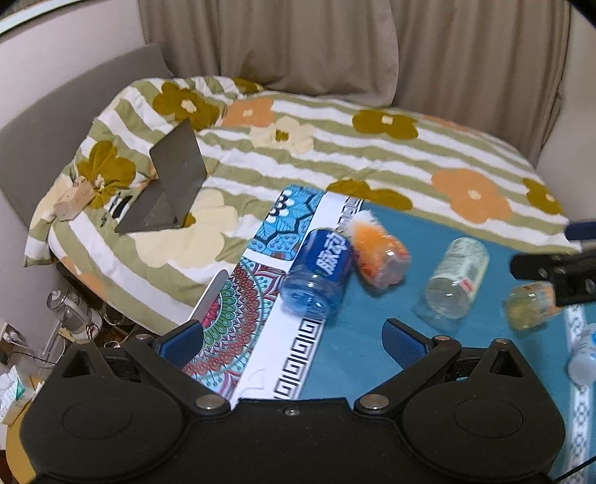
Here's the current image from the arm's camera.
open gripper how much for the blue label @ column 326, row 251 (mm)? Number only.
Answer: 58
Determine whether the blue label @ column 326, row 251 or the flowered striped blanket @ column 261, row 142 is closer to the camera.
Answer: blue label
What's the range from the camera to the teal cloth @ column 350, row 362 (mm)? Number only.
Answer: 277
